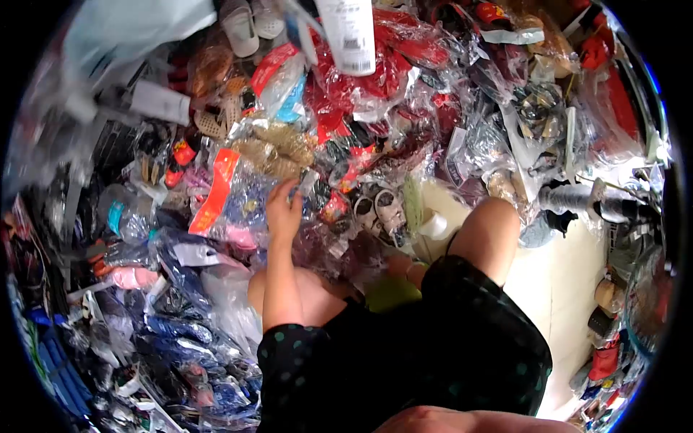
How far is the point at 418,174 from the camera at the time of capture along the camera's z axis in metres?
0.703

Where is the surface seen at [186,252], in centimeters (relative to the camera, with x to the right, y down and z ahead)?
(-43.0, 9.4, 50.5)

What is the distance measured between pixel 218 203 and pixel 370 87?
440 mm

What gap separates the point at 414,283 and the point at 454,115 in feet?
1.635

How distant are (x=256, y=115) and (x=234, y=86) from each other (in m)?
0.110

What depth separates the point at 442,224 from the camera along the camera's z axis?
2.504ft

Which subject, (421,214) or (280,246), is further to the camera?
(421,214)

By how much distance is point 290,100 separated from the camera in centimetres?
51.5

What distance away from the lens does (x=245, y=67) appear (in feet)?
1.323

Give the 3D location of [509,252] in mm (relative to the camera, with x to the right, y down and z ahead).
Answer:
(358, 71, 364)

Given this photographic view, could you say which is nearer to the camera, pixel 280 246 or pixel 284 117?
pixel 280 246

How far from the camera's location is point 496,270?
15.01 inches

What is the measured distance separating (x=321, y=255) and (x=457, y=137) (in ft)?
1.794

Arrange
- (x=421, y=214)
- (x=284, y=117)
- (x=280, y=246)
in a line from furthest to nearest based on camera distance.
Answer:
(x=421, y=214) > (x=284, y=117) > (x=280, y=246)

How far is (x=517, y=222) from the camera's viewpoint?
1.196ft

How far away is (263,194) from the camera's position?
538 millimetres

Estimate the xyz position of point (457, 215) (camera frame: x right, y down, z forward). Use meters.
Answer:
(0.451, -0.011, 0.765)

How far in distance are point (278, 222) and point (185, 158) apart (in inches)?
17.73

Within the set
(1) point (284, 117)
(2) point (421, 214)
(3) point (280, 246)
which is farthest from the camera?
(2) point (421, 214)

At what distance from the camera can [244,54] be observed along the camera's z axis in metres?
0.373

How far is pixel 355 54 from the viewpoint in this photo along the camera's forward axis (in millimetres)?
149

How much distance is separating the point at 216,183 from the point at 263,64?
299 mm
